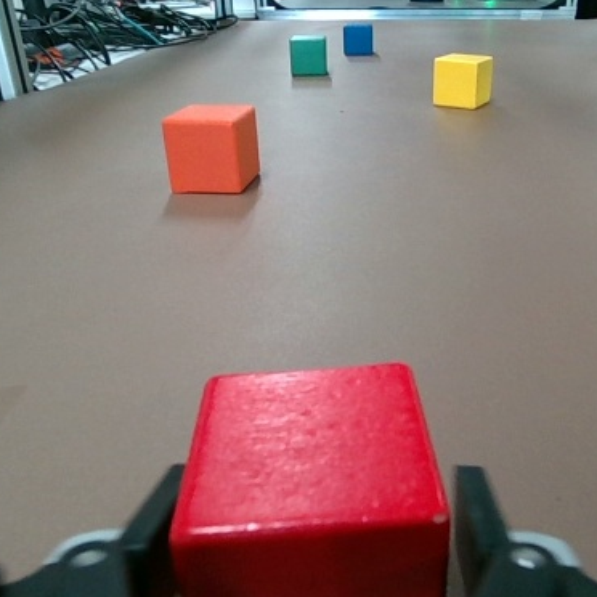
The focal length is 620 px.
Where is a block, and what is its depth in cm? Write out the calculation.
Pixel: (313, 519)
Endpoints: (178, 499), (445, 499)
Span in pixels = 445 - 178 = 267 px
True span ~ 4.8 cm
Distance from the camera = focal length * true span / span in pixels = 620 * 4.8 / 267 = 11.1 cm
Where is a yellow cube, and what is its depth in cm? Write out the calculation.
Pixel: (462, 77)
Endpoints: (434, 81), (491, 81)
Span in pixels = 491 - 434 = 57 px
True span ~ 6.3 cm
Distance from the camera = focal length * true span / span in pixels = 620 * 6.3 / 57 = 68.5 cm
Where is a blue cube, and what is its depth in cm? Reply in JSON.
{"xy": [358, 37], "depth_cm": 106.0}
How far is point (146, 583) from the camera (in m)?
0.122
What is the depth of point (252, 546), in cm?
10.5
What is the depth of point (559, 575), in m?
0.107
